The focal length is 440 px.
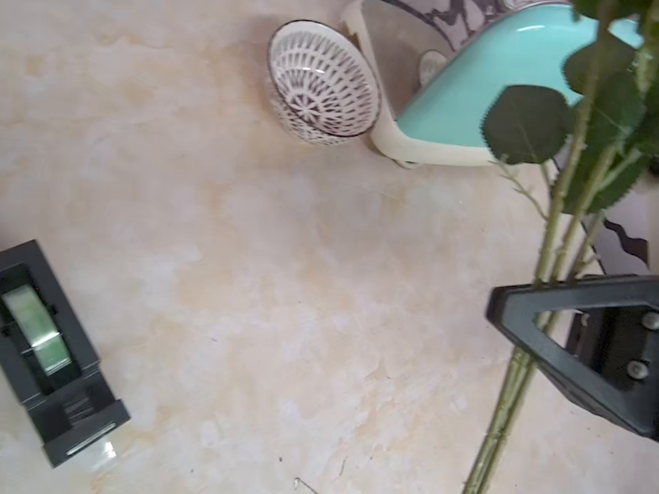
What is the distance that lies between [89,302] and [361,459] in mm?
243

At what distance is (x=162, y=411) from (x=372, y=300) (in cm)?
21.0

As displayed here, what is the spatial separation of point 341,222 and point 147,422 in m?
0.242

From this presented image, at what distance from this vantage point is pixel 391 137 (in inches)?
18.36

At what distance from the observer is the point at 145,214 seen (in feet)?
1.115

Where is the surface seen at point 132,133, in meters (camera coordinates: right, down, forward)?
(-0.162, -0.085, 0.359)

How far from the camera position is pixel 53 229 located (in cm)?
30.3

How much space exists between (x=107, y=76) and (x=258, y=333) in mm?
235

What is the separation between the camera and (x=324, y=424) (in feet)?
1.156

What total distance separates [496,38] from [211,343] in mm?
326

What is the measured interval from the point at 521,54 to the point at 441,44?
0.248 feet

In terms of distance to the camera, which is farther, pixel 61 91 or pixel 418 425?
pixel 418 425

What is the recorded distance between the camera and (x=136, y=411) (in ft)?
0.942

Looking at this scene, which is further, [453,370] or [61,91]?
[453,370]

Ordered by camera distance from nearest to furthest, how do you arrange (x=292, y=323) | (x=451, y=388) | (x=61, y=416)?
(x=61, y=416) → (x=292, y=323) → (x=451, y=388)

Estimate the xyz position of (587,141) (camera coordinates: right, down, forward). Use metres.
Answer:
(0.118, -0.044, 0.214)

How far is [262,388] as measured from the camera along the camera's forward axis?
337 mm

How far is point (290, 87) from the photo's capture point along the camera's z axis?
44.1cm

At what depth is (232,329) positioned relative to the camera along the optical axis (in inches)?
13.49

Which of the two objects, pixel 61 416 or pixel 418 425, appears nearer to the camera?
pixel 61 416

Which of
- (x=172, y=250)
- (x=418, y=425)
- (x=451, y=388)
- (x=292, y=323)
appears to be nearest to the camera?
(x=172, y=250)

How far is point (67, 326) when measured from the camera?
23.7 centimetres

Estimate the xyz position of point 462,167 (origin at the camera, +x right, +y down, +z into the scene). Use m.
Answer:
(0.159, -0.087, 0.554)
